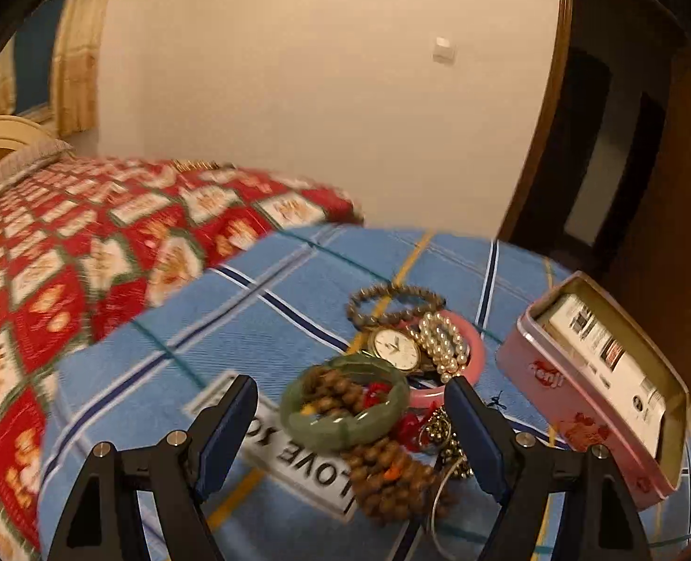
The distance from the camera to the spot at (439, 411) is fourteen centimetres.
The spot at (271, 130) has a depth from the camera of one hundred twenty-seven centimetres.
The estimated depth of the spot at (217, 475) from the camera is six centimetres.
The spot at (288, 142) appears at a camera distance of one hundred twenty-nine centimetres.
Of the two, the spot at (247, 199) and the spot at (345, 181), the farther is the spot at (345, 181).
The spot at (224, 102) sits one hundred twenty-four centimetres from the camera.
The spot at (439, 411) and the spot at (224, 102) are one hundred sixty-seven centimetres apart.
